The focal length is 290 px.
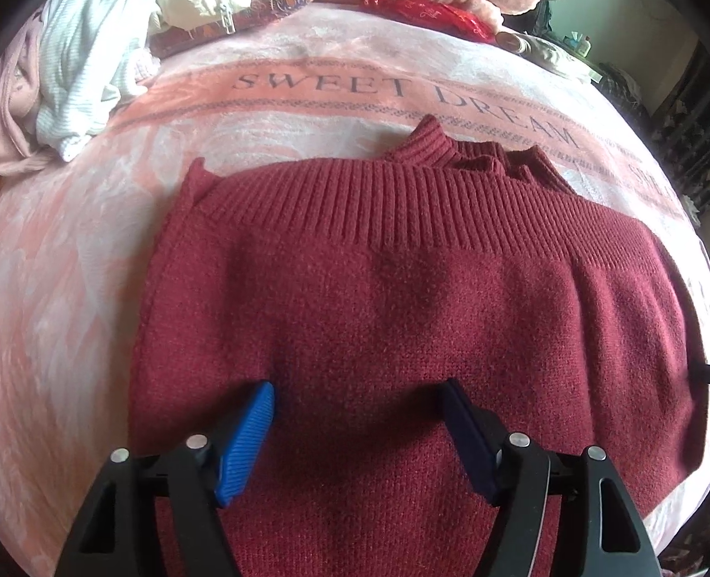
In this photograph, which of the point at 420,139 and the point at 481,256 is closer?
the point at 481,256

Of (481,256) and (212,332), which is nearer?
(212,332)

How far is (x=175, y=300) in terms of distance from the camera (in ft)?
0.375

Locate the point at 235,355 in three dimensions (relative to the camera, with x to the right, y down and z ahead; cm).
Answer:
(-5.0, 2.7, 11.0)

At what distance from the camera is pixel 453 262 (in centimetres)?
13.2

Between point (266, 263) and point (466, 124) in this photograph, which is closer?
point (266, 263)

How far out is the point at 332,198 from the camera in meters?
0.146

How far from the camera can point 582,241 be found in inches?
5.80

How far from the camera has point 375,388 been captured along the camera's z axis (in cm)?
10.7

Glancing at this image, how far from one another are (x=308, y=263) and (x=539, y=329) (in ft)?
0.373

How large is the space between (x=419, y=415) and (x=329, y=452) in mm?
38

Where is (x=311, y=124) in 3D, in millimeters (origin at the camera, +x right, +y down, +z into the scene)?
(-35, -133, 206)

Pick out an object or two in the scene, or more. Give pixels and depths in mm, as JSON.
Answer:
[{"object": "dark red knit sweater", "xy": [405, 307], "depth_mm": 122}]

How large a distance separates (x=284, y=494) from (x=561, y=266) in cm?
18.1

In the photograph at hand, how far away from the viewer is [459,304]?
0.122m

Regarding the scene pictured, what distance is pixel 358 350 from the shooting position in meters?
0.113

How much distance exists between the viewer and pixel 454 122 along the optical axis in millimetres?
224
